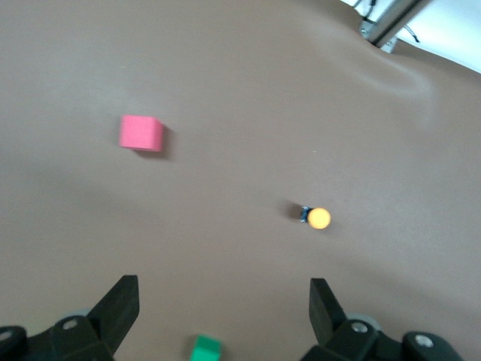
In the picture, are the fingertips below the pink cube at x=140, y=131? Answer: yes
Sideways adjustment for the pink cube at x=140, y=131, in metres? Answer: left: 0.179 metres
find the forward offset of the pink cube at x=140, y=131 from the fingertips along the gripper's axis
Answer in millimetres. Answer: around 386 millimetres
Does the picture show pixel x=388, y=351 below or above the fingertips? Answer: below
